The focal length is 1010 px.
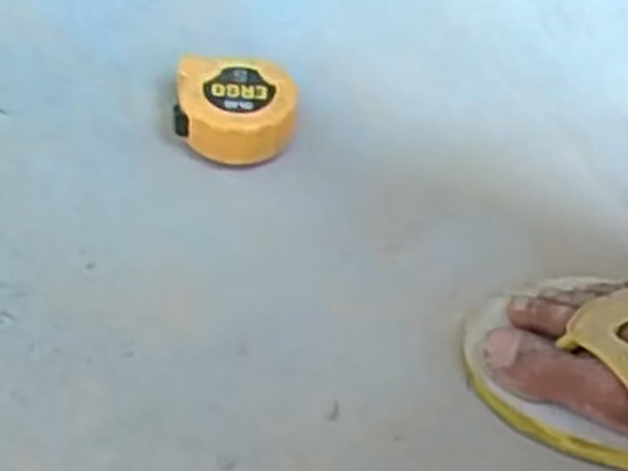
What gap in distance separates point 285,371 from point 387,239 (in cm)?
10.1

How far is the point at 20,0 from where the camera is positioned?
0.64 m

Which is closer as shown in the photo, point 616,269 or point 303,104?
point 616,269

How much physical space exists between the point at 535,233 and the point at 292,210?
0.13m

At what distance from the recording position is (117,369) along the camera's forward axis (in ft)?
1.59

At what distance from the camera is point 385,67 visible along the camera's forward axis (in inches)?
24.22

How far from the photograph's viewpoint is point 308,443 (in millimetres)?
466

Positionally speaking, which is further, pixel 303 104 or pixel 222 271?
pixel 303 104

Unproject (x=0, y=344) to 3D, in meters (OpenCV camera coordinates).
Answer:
(-0.151, 0.053, 0.487)

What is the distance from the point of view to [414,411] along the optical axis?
1.561 ft

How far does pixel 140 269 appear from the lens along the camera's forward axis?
0.53m

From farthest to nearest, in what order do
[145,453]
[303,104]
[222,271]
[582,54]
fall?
[582,54], [303,104], [222,271], [145,453]

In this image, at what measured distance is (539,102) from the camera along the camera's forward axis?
2.040ft

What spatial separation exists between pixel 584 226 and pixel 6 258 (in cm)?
31.1

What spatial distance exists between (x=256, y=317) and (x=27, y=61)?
229 millimetres

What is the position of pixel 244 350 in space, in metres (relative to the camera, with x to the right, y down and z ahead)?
(-0.034, 0.056, 0.498)

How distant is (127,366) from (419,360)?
5.55 inches

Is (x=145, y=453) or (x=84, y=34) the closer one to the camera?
(x=145, y=453)

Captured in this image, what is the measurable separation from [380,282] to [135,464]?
0.16 meters

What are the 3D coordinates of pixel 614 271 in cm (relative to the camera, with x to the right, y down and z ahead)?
(15.6, 1.9, 52.5)

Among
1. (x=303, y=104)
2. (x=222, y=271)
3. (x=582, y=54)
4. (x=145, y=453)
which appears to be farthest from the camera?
(x=582, y=54)

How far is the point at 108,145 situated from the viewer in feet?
1.90

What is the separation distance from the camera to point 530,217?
560 millimetres
